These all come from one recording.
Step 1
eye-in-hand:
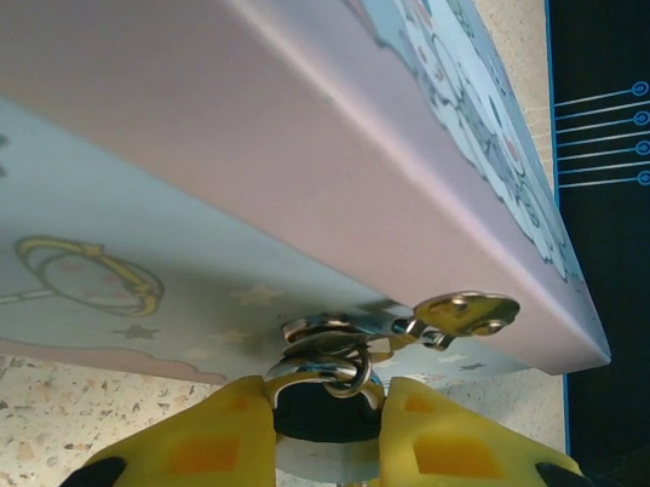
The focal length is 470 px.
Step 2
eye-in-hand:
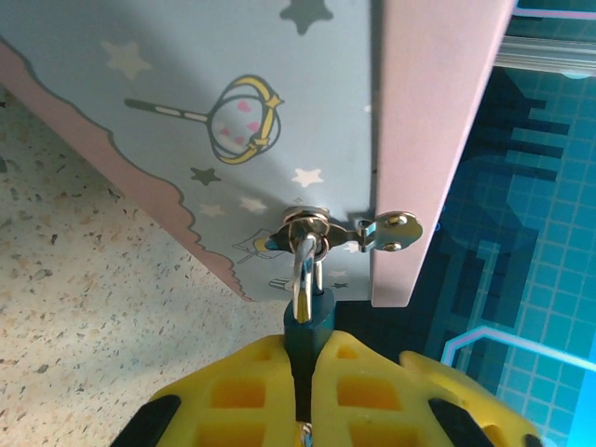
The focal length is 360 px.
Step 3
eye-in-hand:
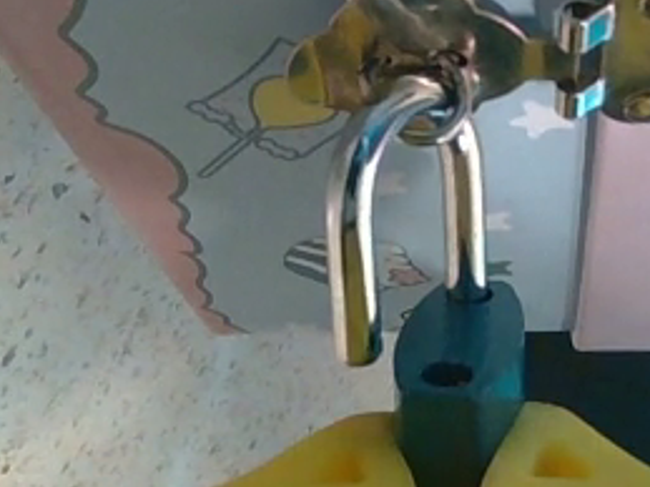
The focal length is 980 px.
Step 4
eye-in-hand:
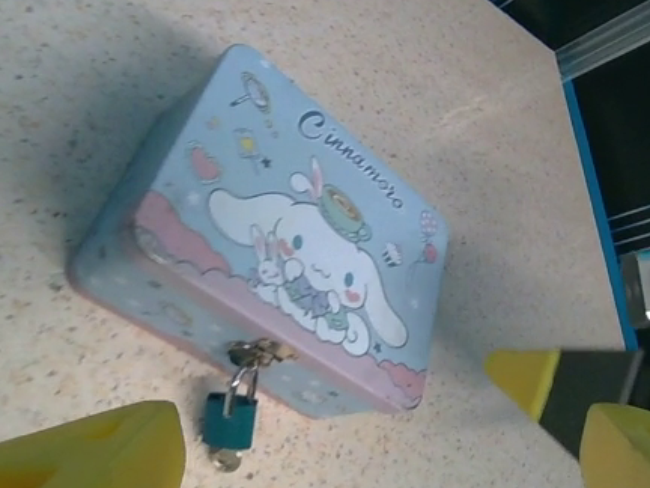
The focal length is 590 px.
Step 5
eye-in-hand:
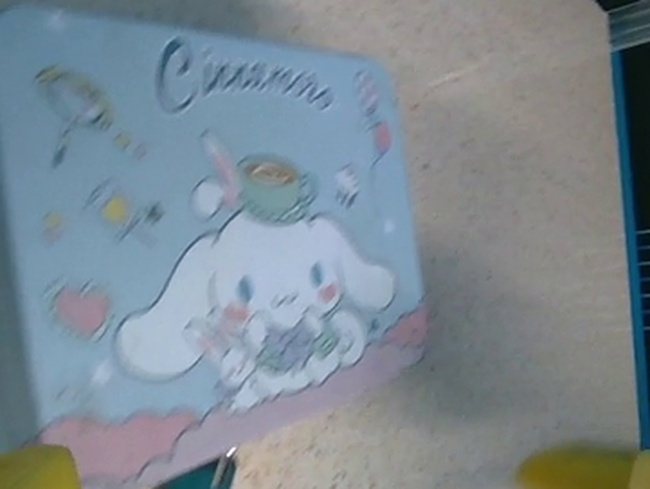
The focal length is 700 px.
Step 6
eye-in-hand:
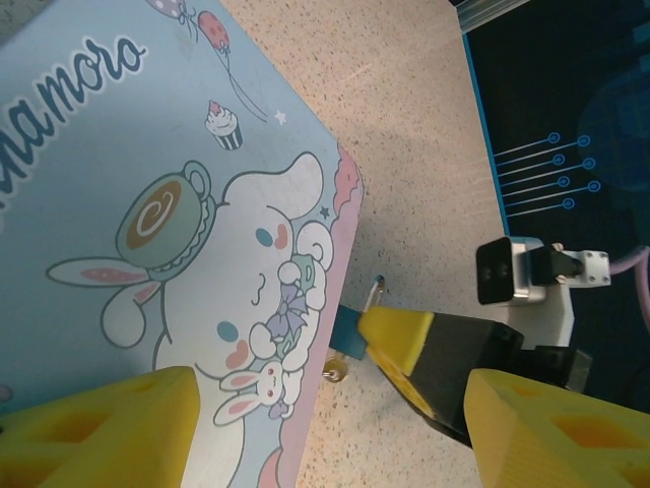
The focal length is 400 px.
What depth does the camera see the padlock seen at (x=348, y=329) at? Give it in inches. 8.6 inches, roughly.
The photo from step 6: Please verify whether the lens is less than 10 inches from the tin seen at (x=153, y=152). yep
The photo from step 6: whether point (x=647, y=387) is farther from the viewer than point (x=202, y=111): yep
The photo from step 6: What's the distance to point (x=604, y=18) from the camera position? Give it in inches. The depth is 23.3 inches.
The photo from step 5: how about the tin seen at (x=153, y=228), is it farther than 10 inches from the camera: nope
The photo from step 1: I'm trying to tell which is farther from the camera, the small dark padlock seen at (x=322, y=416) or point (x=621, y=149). Point (x=621, y=149), by depth.
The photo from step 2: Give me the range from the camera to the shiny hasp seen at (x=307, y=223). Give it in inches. Close to 3.3 inches.
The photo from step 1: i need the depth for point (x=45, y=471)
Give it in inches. Approximately 4.6 inches.
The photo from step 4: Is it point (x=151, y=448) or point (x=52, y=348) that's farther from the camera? That's point (x=52, y=348).
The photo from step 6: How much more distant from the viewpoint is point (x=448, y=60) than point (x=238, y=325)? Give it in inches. 18.0 inches more distance.
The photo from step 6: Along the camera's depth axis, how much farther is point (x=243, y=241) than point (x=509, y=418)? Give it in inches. 2.2 inches more distance.
